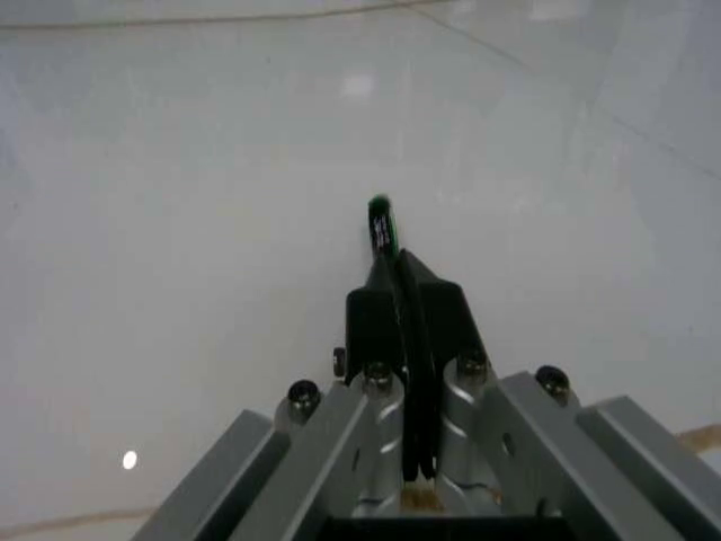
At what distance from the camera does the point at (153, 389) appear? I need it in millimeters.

126 millimetres

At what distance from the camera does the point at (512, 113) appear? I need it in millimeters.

201 millimetres

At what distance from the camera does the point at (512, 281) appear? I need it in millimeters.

141 millimetres

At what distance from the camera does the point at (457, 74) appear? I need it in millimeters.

226 millimetres

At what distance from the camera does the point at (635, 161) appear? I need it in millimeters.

174 millimetres

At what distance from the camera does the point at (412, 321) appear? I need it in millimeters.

108 millimetres

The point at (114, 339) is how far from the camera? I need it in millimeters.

138 millimetres

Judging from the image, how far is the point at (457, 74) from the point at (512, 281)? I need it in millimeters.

128 millimetres

